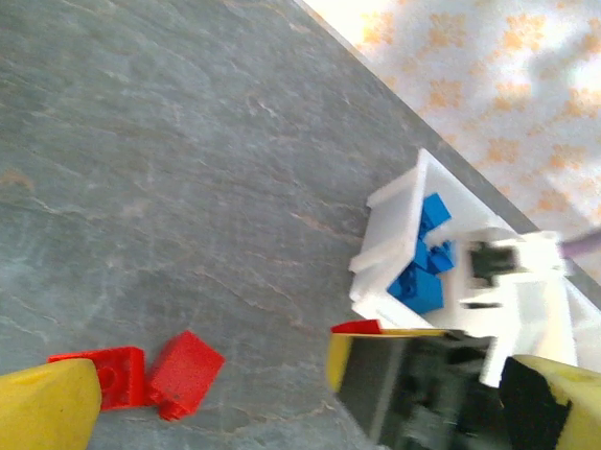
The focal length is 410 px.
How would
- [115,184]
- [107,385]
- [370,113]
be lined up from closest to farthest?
[107,385] < [115,184] < [370,113]

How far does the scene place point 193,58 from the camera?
0.393 metres

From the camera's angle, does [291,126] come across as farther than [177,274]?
Yes

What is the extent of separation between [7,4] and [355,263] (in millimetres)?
351

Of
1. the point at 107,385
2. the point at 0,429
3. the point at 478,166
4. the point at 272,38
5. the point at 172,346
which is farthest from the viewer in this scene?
the point at 478,166

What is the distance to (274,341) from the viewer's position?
12.59 inches

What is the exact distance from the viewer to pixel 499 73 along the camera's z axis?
58.3cm

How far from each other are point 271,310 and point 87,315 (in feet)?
0.445

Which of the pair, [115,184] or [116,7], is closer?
[115,184]

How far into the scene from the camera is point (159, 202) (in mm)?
310

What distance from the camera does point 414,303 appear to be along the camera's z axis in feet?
1.326

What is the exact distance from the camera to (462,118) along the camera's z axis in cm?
64.7

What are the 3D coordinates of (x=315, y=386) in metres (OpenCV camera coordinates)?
(0.012, 0.129, 0.325)

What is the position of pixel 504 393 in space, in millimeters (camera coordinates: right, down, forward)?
(46, 38, 93)

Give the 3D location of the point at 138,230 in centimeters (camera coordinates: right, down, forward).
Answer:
(-11.6, 0.4, 29.1)

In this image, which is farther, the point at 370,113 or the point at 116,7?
the point at 370,113

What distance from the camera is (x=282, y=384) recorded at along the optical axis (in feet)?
1.014

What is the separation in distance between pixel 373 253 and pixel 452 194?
0.129 m

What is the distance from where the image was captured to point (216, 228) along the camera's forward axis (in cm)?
33.1

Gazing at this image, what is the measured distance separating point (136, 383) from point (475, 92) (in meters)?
0.595

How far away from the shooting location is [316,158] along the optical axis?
1.443ft

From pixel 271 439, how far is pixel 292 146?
0.888 ft
